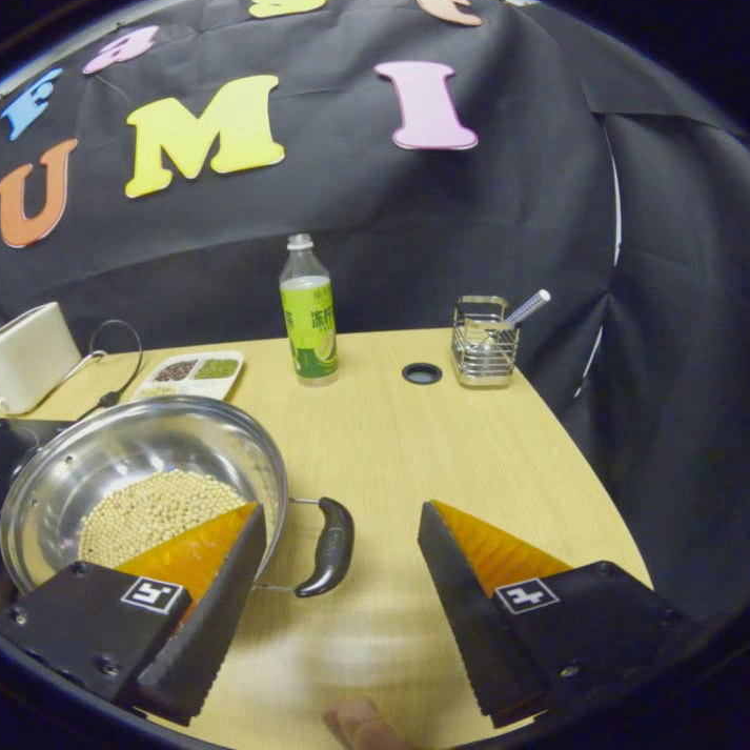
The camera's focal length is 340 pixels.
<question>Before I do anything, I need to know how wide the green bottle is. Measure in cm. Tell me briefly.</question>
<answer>6.1 centimetres or so.</answer>
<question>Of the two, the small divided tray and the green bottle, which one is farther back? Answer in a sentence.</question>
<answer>My answer is the small divided tray.</answer>
